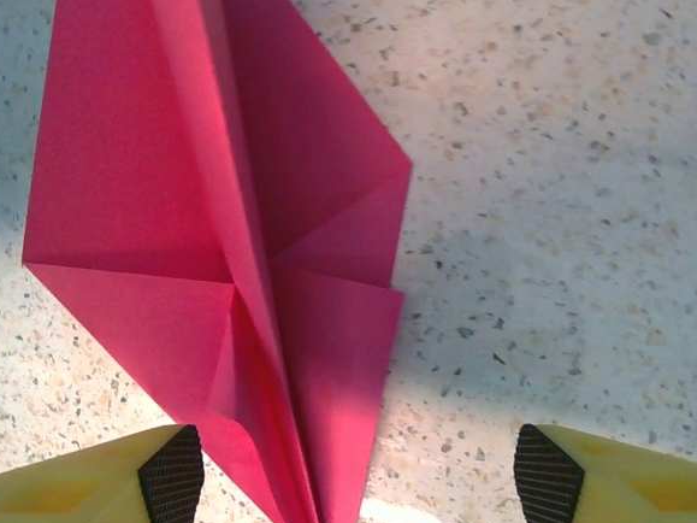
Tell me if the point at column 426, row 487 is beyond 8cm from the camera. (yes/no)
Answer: yes
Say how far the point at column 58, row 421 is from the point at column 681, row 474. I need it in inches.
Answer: about 7.3in
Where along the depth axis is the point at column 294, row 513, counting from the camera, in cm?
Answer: about 13.8cm
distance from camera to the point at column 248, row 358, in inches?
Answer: about 4.8in
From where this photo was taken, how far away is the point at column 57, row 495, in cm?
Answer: about 7.0cm
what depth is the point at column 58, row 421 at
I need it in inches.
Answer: about 6.6in
